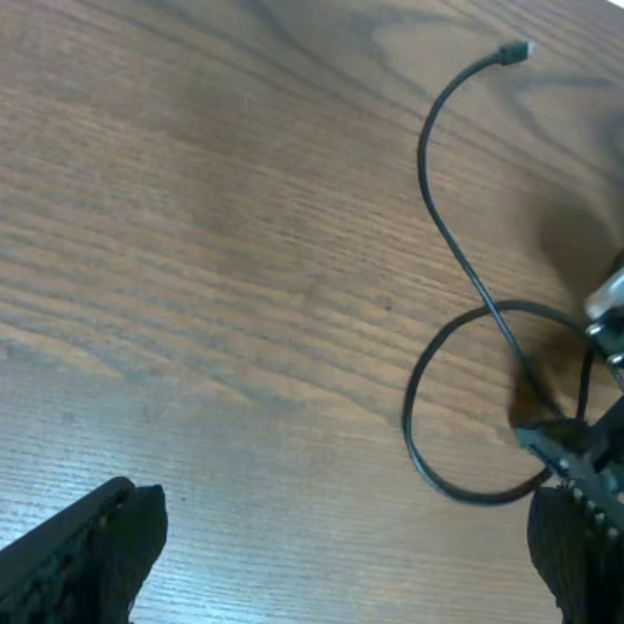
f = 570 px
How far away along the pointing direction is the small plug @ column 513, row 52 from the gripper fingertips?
approx. 378mm
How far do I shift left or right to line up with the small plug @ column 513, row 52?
118mm right
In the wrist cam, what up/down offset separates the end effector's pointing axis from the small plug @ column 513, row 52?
62mm up
